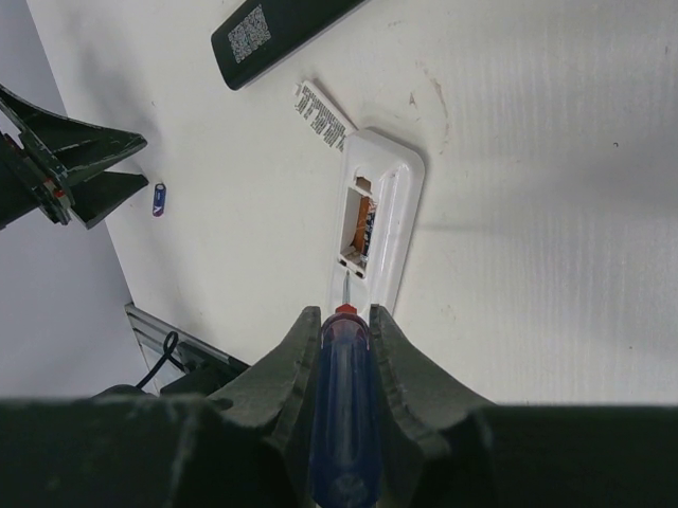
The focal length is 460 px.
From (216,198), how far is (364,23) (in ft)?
0.747

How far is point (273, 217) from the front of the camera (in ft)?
1.166

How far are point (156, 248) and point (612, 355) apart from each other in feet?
1.695

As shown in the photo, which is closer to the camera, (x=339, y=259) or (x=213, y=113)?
(x=339, y=259)

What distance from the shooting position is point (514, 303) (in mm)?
224

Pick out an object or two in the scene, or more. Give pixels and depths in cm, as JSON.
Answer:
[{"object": "orange battery", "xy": [363, 224], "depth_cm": 25.8}, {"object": "white remote", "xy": [400, 201], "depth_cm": 23.4}, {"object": "blue-handled screwdriver", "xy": [338, 423], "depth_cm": 9.4}]

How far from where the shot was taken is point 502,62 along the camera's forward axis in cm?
18.8

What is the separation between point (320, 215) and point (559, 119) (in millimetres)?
169

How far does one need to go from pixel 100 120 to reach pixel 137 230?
14.1 centimetres

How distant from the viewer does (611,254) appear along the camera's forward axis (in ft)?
0.596

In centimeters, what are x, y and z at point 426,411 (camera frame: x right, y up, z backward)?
(1.3, -2.3, -6.8)

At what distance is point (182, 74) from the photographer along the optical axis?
1.248 ft

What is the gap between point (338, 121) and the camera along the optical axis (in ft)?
0.871

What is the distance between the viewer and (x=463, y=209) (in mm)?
227

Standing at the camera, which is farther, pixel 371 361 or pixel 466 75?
pixel 466 75

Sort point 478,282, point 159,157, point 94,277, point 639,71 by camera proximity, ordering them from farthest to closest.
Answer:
point 94,277 → point 159,157 → point 478,282 → point 639,71

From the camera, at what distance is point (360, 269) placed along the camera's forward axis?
272mm

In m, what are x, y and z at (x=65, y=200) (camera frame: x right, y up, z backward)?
(-0.244, 0.048, -0.413)
